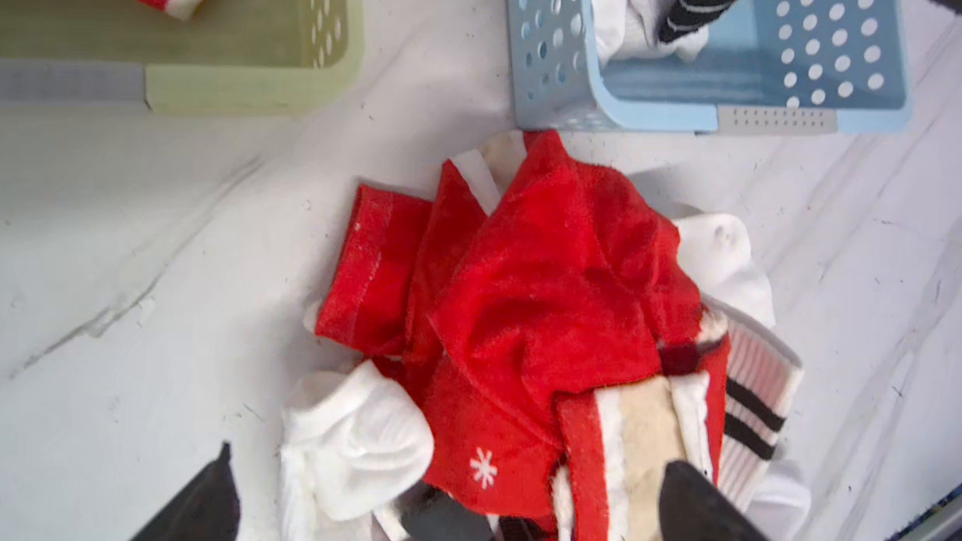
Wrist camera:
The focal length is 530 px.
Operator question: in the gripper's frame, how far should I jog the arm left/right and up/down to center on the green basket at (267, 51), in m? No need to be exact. The in-plane displacement from the gripper axis to the green basket at (267, 51) amounts to 0.09 m to the left and 0.03 m up.
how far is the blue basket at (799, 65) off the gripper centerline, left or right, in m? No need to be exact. Roughly 0.22 m to the right for the blue basket at (799, 65).
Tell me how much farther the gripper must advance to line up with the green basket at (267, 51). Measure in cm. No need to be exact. 18 cm along the approach axis.
